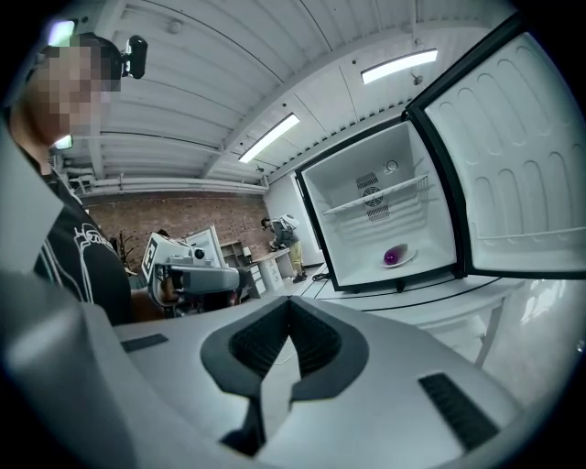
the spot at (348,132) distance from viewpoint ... 8.3 feet
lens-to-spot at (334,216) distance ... 1.9 feet
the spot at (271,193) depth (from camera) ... 12.8 feet
